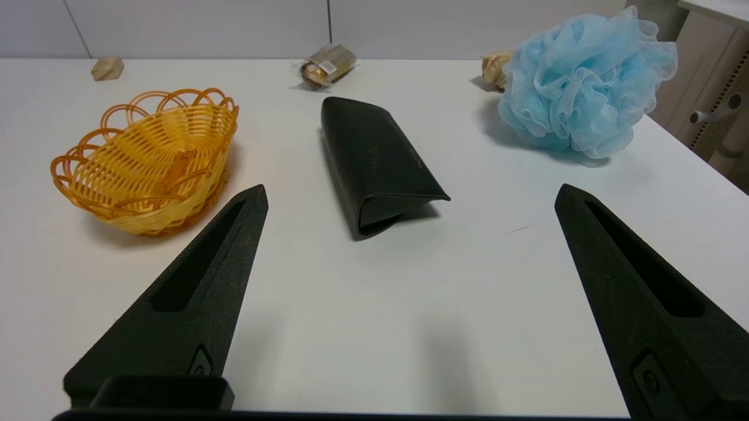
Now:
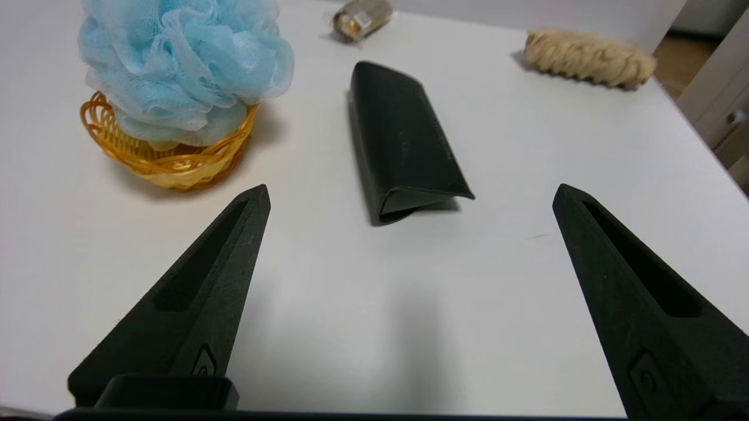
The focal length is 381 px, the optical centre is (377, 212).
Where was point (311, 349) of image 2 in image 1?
[301, 365]
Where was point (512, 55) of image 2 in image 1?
[472, 80]
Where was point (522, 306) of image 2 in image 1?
[514, 295]
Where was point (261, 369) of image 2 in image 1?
[249, 391]
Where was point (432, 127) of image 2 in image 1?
[401, 143]
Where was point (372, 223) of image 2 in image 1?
[353, 238]
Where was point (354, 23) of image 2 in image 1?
[320, 71]
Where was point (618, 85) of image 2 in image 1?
hidden
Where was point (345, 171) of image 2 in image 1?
[323, 196]
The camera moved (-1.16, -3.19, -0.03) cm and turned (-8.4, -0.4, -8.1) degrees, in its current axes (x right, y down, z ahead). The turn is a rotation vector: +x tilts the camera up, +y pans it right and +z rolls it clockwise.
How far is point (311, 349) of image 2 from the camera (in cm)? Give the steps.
Same point in image 1: (301, 365)
Lens distortion: small
With the camera's turn undone = (301, 365) rotated by (8.4, 0.4, 8.1) degrees = (291, 292)
Parallax in y = 292 - 349 = -57 px
Pixels from centre = 292 - 212 = 80 px
Depth = (focal length * move down - pixels from centre * move ahead) / parallax = (381 * (-3.19) - 80 * (-0.03)) / (-57) = (-1215.39 - (-2.4)) / (-57) = -1212.99 / (-57) = 21.3 cm
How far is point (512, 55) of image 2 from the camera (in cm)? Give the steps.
Same point in image 1: (472, 80)
Lens distortion: small
With the camera's turn undone = (472, 80) rotated by (8.4, 0.4, 8.1) degrees = (504, 30)
Parallax in y = 30 - 55 = -25 px
Pixels from centre = 30 - 212 = -182 px
Depth = (focal length * move down - pixels from centre * move ahead) / parallax = (381 * (-3.19) - (-182) * (-0.03)) / (-25) = (-1215.39 - 5.46) / (-25) = -1220.85 / (-25) = 48.8 cm
